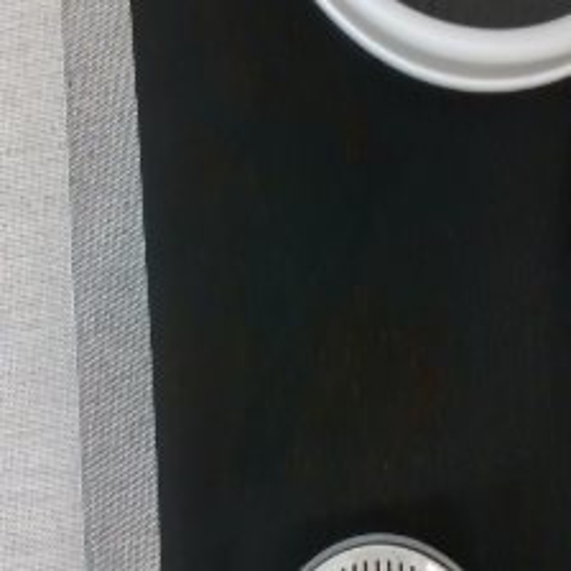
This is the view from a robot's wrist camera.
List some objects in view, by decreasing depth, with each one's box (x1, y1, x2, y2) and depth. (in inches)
- gray woven cloth: [0, 0, 158, 571]; 13.9 in
- white plastic ring: [316, 0, 571, 92]; 13.6 in

